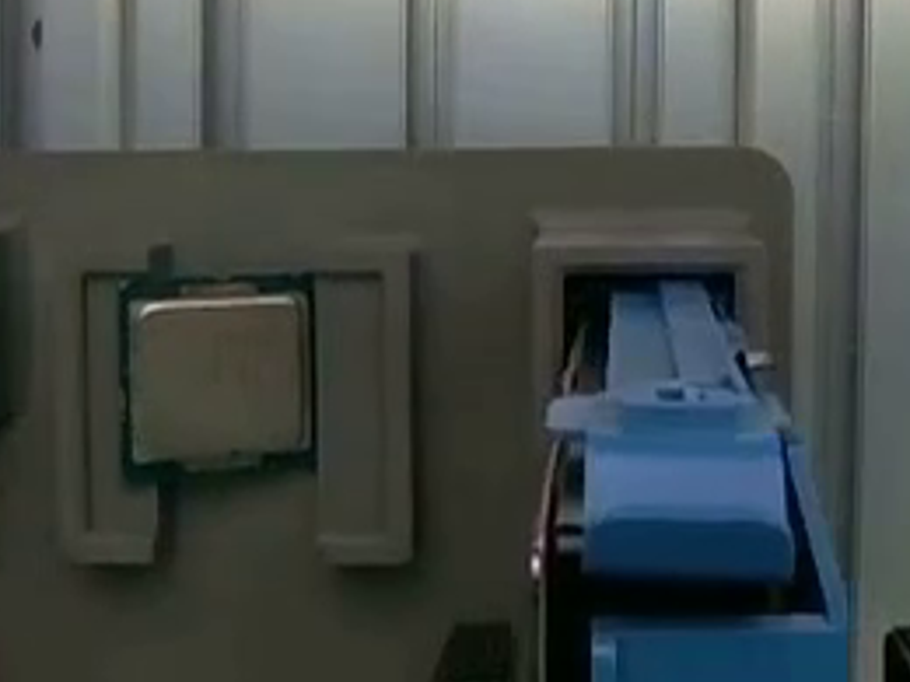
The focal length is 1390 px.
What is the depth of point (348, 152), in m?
0.261
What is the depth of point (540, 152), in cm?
26.2
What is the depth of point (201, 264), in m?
0.259
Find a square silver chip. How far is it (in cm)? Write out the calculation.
Position in the image: (215, 358)
Endpoints: (127, 377), (306, 377)
Apparent size = 306 - 127 = 179 px
Physical size ≈ 3.2 cm
Distance = focal length · physical size / apparent size = 1390 · 3.2 / 179 = 24.8 cm
